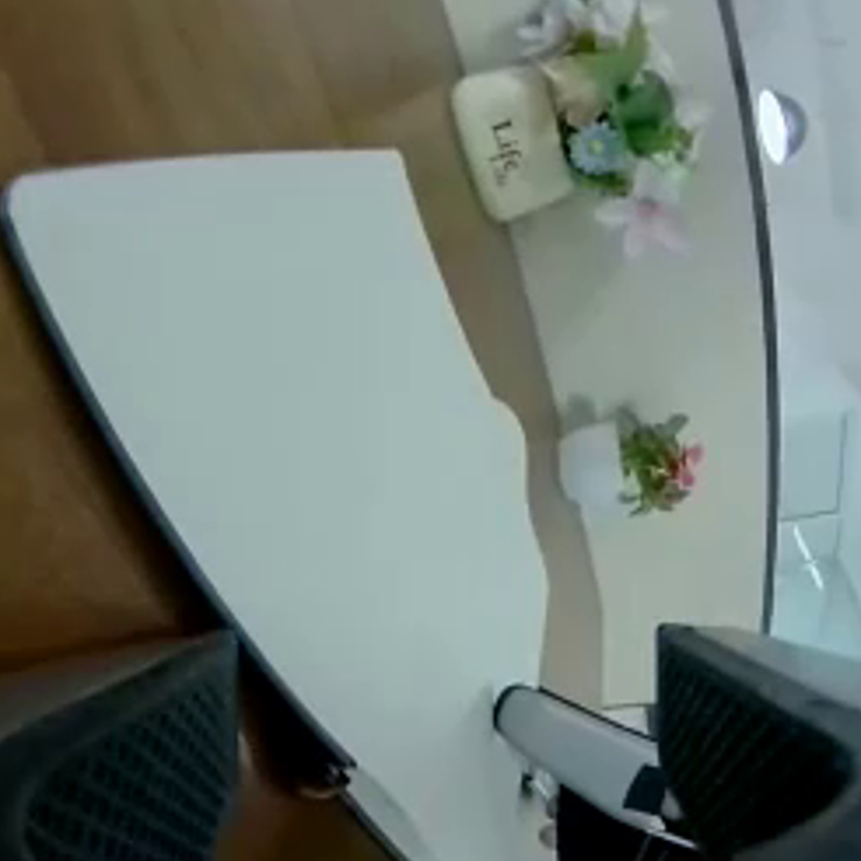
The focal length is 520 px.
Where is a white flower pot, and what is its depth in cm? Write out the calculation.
Location: (505, 120)
Opposite edges: (491, 70), (531, 211)
Size in the image = √((531 − 491)² + (211 − 70)²) = 147 px
True size ≈ 11.9 cm
Distance from the camera = focal length × true size / size in the image = 520 × 11.9 / 147 = 42.1 cm
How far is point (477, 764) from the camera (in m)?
0.181
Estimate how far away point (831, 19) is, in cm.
331.7
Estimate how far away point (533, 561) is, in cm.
30.3
